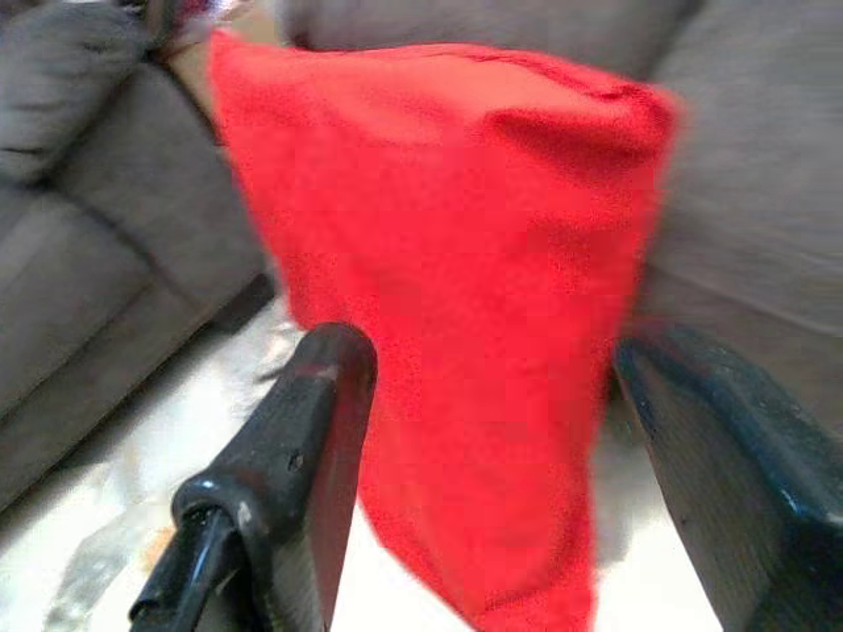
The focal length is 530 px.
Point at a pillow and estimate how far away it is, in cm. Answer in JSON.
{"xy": [619, 36], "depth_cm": 31.1}
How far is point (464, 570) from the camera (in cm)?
46.8
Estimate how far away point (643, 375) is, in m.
0.092
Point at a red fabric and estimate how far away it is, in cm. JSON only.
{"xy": [452, 196], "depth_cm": 25.6}
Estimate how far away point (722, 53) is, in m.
0.333
